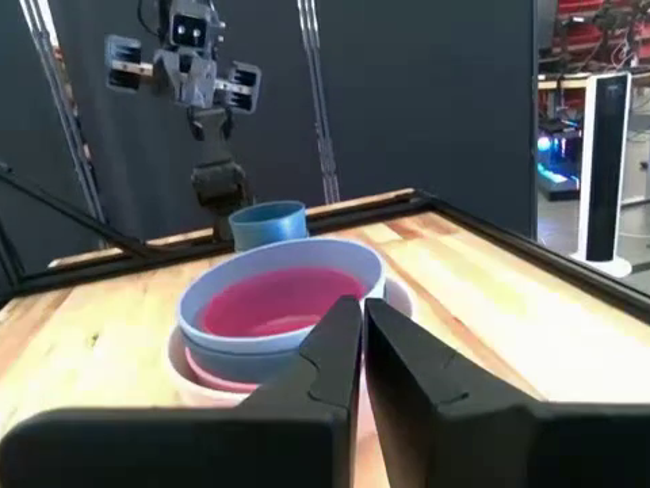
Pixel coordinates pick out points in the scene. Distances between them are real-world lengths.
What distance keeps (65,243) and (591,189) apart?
2333 millimetres

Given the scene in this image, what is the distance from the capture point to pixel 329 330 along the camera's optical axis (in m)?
0.085

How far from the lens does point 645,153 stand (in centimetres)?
336.6

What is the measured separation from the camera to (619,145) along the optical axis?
207.7 centimetres

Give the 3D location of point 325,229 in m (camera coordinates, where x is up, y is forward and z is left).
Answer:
(0.026, 0.809, -0.001)

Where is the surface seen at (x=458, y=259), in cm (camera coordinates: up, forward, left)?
(-2.1, 59.7, -18.1)

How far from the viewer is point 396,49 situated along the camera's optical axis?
1738mm

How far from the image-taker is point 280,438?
0.033 meters

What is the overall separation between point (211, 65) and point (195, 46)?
0.030 meters

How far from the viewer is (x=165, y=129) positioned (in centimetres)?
173.4

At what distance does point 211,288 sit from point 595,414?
0.338m

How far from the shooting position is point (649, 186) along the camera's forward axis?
10.835 ft

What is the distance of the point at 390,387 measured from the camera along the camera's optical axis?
0.258ft

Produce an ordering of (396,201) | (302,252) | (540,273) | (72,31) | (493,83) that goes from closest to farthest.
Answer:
1. (302,252)
2. (540,273)
3. (396,201)
4. (72,31)
5. (493,83)

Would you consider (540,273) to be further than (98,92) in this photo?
No

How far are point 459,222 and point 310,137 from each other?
1.167m

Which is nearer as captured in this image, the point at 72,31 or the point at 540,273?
the point at 540,273
